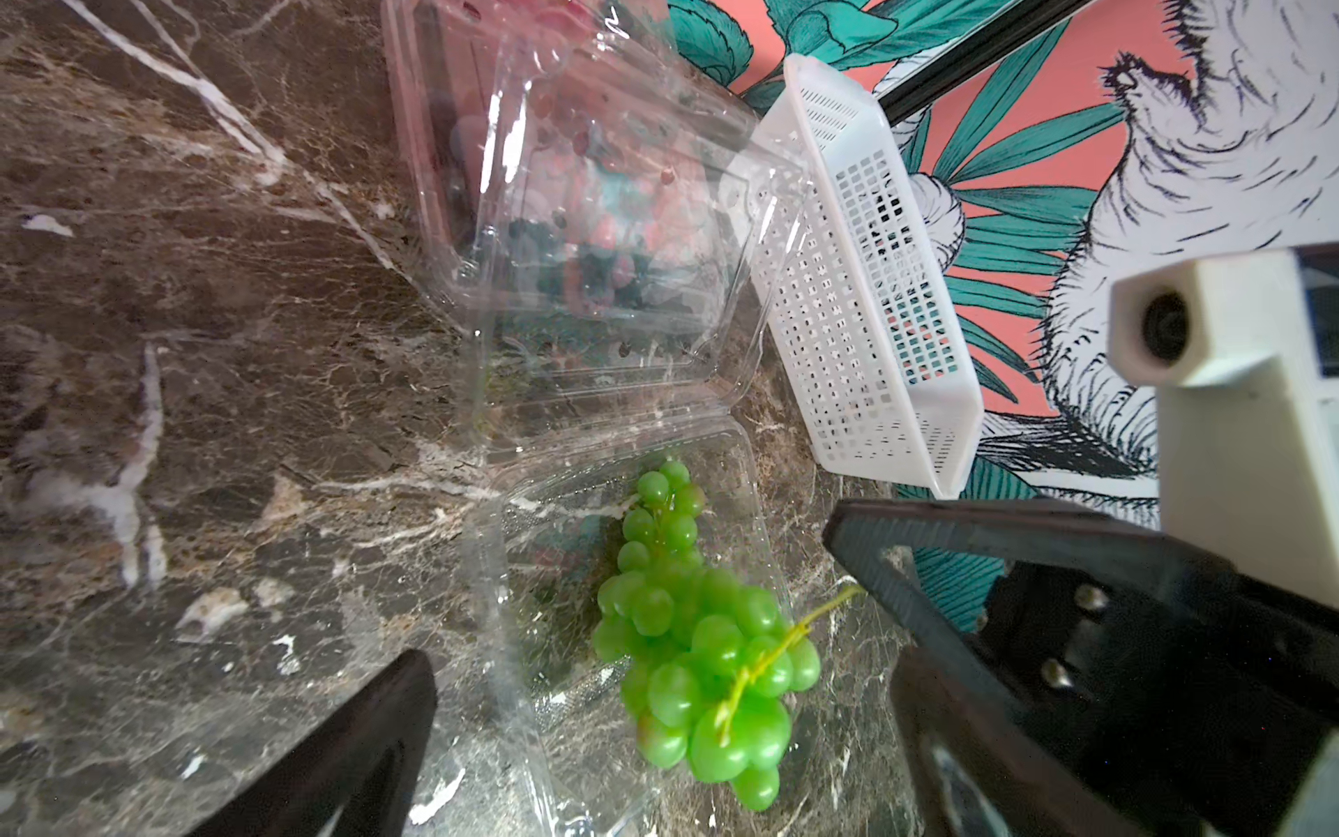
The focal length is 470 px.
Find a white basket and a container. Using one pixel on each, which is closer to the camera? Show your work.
White basket: at (862, 321), depth ~ 35.2 cm
Container: at (611, 207), depth ~ 20.4 cm
Comparison: 20.4 < 35.2
Closer to the camera: container
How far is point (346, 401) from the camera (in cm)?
18.8
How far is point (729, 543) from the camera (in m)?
0.331
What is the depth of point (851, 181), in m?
0.540
